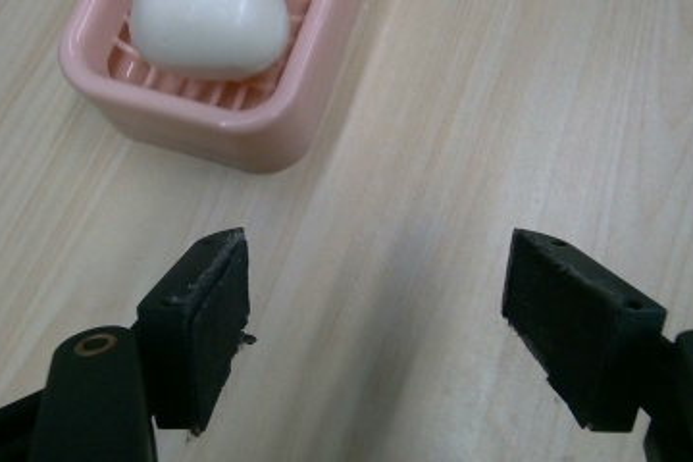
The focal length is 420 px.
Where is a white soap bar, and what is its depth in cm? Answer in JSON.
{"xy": [206, 39], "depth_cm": 12.5}
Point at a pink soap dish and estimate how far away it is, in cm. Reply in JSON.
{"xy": [243, 124], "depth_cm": 13.0}
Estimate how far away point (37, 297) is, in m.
0.152
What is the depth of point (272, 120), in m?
0.130
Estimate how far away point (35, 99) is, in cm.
16.9
